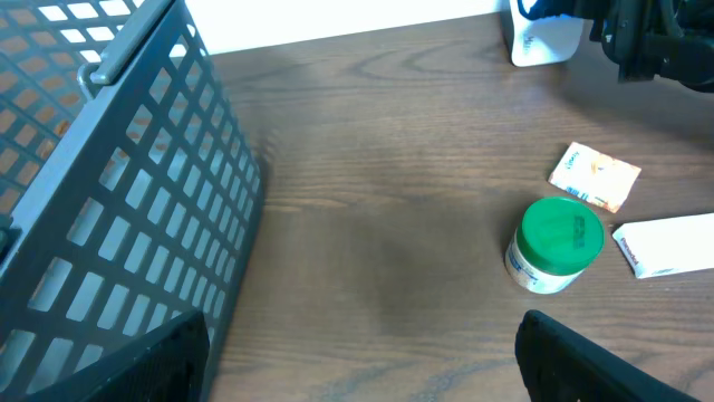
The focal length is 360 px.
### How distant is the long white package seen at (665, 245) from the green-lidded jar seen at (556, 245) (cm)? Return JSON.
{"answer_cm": 13.6}

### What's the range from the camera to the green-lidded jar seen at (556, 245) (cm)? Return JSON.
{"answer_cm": 30.4}

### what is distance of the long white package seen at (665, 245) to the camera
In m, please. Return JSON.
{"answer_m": 0.346}

